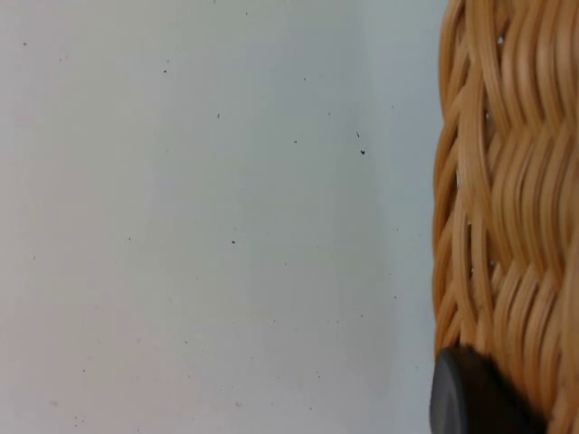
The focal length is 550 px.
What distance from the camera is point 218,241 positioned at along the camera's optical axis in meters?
0.28

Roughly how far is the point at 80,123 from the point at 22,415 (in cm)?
12.9

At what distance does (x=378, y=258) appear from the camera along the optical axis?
1.047 feet

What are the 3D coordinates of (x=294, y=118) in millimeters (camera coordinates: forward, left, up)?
(298, -1, 58)

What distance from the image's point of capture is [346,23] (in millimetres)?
316

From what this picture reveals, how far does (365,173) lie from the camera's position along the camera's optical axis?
31.8cm

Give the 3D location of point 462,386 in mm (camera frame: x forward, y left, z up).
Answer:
(94, -29, -27)

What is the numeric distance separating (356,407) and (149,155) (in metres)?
0.17

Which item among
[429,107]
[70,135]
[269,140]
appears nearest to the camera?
[70,135]

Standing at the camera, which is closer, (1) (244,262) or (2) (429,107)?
(1) (244,262)

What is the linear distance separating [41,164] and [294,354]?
6.06 inches

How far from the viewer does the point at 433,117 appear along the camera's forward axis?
34.4 centimetres

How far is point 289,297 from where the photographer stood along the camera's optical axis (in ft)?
0.96

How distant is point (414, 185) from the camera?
334 mm

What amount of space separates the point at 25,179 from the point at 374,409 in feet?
0.70

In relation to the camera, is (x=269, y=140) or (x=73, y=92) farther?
(x=269, y=140)

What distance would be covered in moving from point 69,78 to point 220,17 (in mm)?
82

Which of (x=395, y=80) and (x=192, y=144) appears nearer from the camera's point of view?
(x=192, y=144)

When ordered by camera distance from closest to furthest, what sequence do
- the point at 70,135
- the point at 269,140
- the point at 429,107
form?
the point at 70,135 → the point at 269,140 → the point at 429,107

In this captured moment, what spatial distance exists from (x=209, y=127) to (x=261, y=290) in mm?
87

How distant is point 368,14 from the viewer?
0.32 m

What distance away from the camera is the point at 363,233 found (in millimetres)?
315

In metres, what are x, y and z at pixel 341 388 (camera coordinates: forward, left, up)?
(0.305, -0.027, -0.088)
